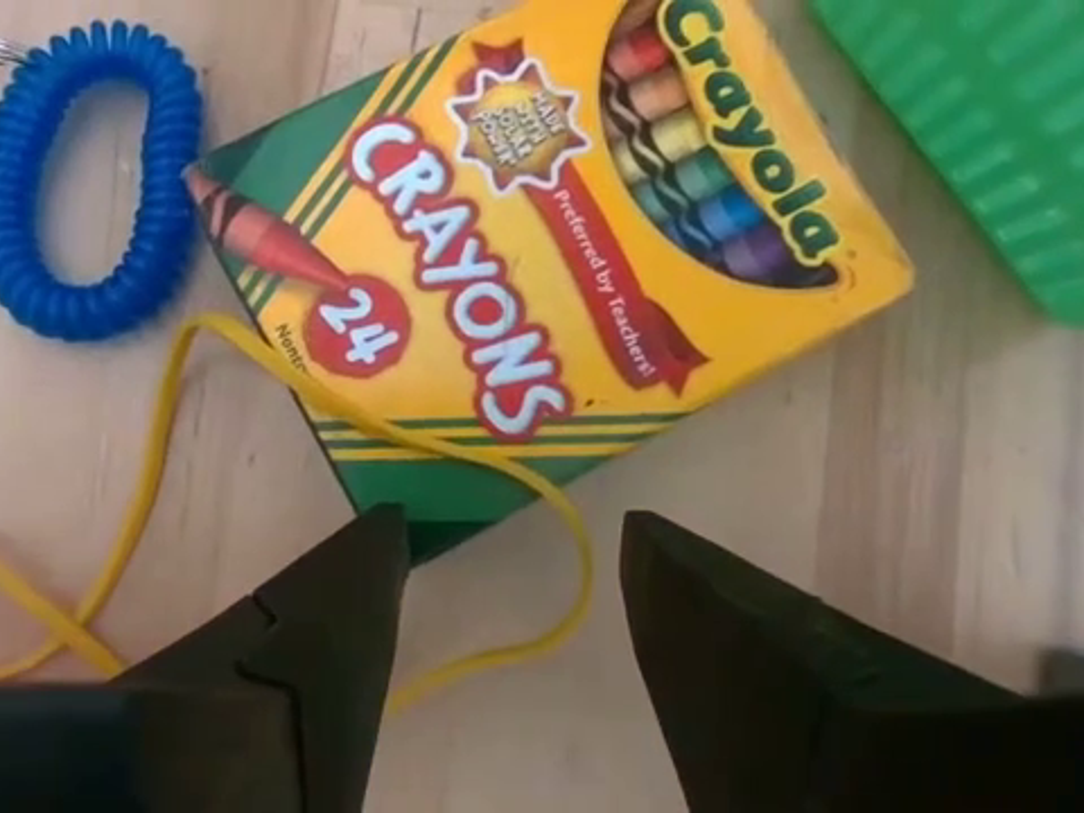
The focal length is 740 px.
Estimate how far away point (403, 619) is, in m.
0.135
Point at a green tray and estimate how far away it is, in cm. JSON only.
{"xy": [1030, 89], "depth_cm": 11.3}
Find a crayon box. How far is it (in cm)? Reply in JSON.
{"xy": [554, 229], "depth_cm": 11.5}
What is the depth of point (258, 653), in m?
0.063
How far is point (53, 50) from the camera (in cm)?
13.7
